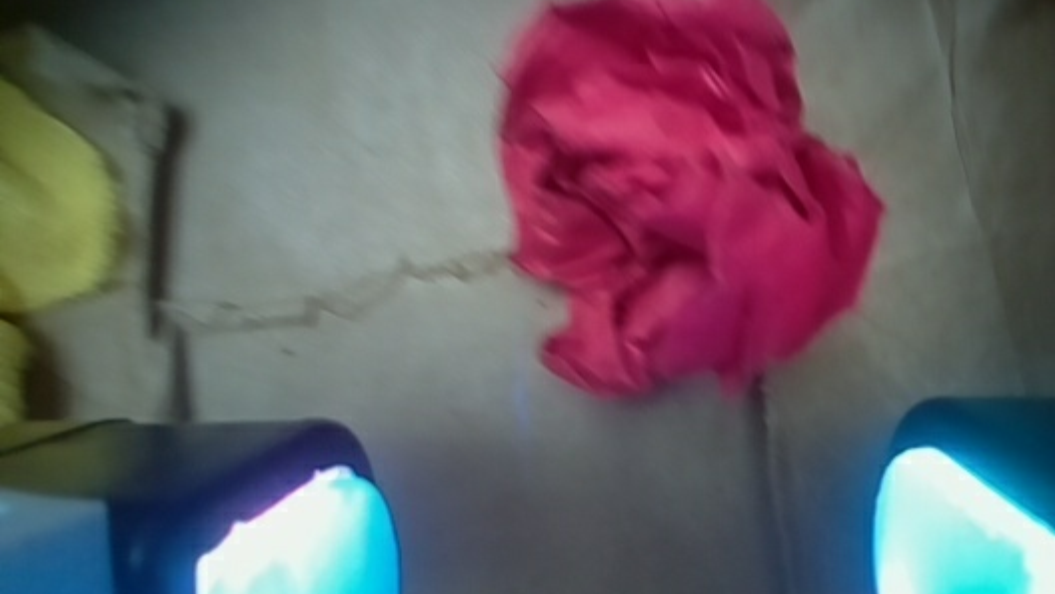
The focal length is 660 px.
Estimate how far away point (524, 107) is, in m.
0.09
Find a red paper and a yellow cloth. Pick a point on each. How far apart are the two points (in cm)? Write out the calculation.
Red paper: at (704, 233), depth ≈ 7.5 cm
Yellow cloth: at (60, 215), depth ≈ 10.8 cm
Offset in the image plane ≈ 10.6 cm
Depth offset = 10.8 − 7.5 = 3.3 cm
Total distance = √(offset in the image plane² + depth offset²) = √(10.6² + 3.3²) = 11.1 cm
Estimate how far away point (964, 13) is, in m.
0.12
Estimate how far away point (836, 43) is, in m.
0.13
